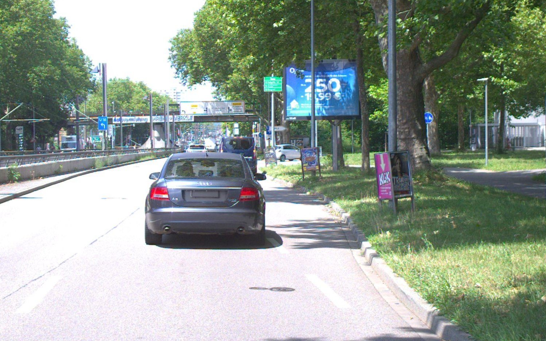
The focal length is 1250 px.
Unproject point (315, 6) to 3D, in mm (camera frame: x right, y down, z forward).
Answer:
(1695, -6564, 50564)

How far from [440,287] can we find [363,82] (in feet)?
156

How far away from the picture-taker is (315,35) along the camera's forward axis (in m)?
54.8

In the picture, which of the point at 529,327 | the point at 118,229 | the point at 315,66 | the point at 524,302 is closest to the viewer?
the point at 529,327

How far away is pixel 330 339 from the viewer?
1027 centimetres

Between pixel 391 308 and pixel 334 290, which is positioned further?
pixel 334 290

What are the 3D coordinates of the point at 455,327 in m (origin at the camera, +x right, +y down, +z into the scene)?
(1.47, 1.26, 10.15)

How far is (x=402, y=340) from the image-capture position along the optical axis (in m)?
10.1

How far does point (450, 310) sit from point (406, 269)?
325 cm

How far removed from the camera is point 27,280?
47.1 ft

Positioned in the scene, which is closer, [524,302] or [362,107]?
[524,302]

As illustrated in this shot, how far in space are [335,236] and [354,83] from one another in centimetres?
3730

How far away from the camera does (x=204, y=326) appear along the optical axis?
35.8 feet

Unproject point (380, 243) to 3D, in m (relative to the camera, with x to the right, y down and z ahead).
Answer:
(1.59, 1.08, 18.54)

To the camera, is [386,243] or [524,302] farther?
[386,243]

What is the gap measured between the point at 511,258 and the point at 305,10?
3673cm

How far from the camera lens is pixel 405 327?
1102 cm

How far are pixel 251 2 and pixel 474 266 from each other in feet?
122

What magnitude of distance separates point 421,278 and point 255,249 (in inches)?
241

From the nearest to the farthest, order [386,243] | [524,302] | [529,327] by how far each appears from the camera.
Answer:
[529,327] < [524,302] < [386,243]

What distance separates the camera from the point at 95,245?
759 inches

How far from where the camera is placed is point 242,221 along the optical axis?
704 inches

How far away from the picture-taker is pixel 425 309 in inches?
453
